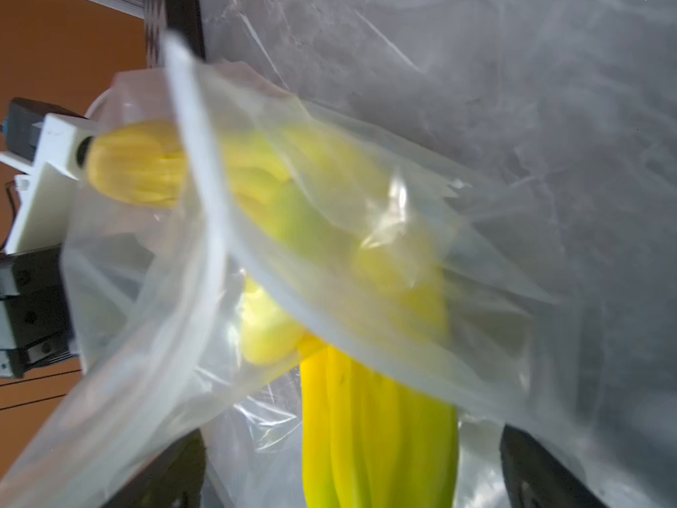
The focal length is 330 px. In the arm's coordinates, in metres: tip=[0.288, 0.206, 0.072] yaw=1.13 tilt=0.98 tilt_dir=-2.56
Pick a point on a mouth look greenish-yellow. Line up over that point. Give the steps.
Mouth look greenish-yellow: pixel (377, 455)
Where the gripper would land: (373, 438)
Error right in the image ~ 0.002 m
Error up in the image ~ -0.004 m
Image right, in the arm's axes = (cos(yaw), sin(yaw)) = (cos(1.13), sin(1.13)) = (0.427, 0.904)
Image up, in the arm's axes = (-sin(yaw), cos(yaw)) = (-0.904, 0.427)
Move = error right * image right + error up * image up = 0.002 * (0.427, 0.904) + (-0.004) * (-0.904, 0.427) = (0.004, 0.000) m
Target = tip + move = (0.288, 0.206) + (0.004, 0.000) = (0.292, 0.206) m
Distance to move = sqrt(0.004**2 + 0.000**2) = 0.004 m
Lined up to begin with (within 0.02 m)? 0.004 < 0.02, so yes
